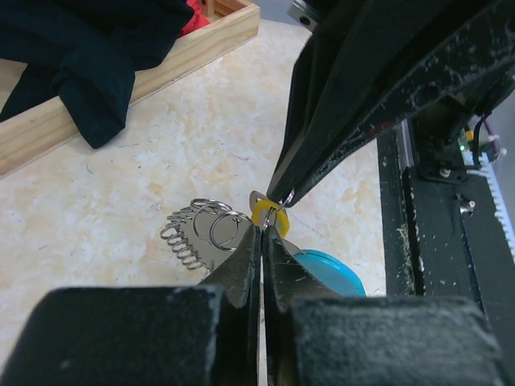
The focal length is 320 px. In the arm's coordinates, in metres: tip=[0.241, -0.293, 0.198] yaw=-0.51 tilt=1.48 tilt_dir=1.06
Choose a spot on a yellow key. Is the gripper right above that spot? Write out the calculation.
Yellow key: at (263, 205)
Where the gripper would land: (255, 323)
Error right in the image: about 0.000 m
Error up in the image: about 0.015 m
Image right, in the arm's axes = (cos(yaw), sin(yaw)) = (cos(-0.51), sin(-0.51)) = (0.873, -0.488)
Image up, in the arm's axes = (-sin(yaw), cos(yaw)) = (0.488, 0.873)
Move = error right * image right + error up * image up = 0.000 * (0.873, -0.488) + 0.015 * (0.488, 0.873) = (0.007, 0.013) m
Goal = tip + move = (0.241, -0.293) + (0.007, 0.013) = (0.248, -0.280) m
Length of the move = sqrt(0.007^2 + 0.013^2) = 0.015 m
Lined up (within 0.02 m)? 0.015 < 0.02, so yes
